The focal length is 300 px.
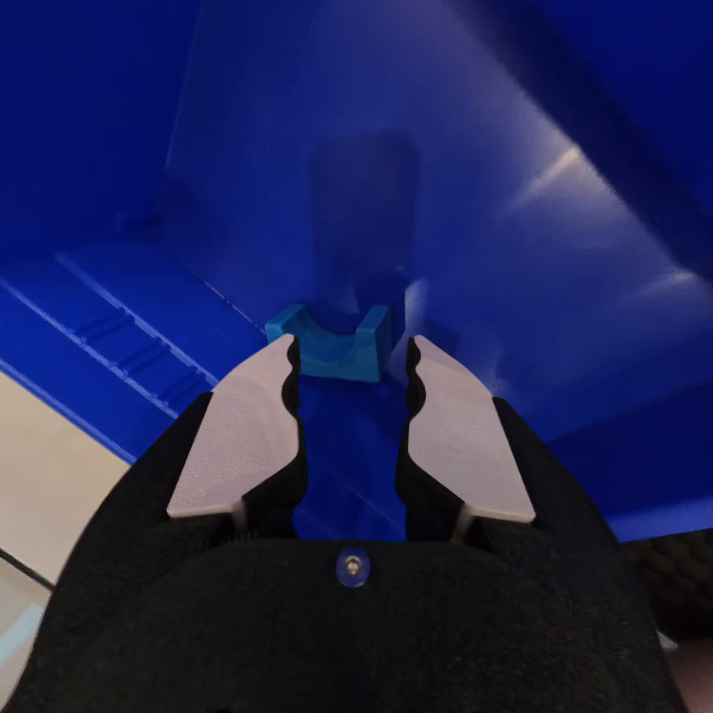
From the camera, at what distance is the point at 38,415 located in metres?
1.932

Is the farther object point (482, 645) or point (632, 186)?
point (632, 186)

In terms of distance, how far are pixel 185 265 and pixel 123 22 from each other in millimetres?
109

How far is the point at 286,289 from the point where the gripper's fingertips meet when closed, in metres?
0.062

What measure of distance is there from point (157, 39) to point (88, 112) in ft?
0.129

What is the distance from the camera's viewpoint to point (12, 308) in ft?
0.430

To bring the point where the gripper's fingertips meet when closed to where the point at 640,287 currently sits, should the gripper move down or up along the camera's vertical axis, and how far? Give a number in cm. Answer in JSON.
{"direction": "up", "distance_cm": 2.0}

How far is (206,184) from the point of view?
0.159 m

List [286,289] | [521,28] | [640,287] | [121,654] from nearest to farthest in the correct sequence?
[121,654], [521,28], [640,287], [286,289]

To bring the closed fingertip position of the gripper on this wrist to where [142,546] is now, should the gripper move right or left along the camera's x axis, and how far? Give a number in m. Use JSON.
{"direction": "left", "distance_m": 0.038}

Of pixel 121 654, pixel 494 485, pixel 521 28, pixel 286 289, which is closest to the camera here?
pixel 121 654

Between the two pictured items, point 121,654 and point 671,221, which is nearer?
point 121,654

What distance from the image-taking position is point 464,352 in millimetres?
162

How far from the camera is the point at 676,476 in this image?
0.394ft

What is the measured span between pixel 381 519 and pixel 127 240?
0.735 feet

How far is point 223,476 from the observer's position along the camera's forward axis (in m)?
0.067

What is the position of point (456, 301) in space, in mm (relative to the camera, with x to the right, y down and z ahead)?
(50, -28, 150)

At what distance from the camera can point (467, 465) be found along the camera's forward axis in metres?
0.071

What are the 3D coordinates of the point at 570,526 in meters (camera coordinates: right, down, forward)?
(0.043, 0.034, 0.060)

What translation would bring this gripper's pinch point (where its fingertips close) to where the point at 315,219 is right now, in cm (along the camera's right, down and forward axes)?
(-2.0, -6.1, 0.6)

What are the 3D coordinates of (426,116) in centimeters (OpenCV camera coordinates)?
(2.7, -9.3, 11.6)

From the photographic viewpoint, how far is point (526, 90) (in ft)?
0.342

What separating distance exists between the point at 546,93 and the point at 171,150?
0.171 m

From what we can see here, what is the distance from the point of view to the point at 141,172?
153 mm

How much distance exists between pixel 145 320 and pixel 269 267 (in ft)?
0.234

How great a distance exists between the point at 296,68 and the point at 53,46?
0.263 ft

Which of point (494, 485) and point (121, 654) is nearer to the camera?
point (121, 654)
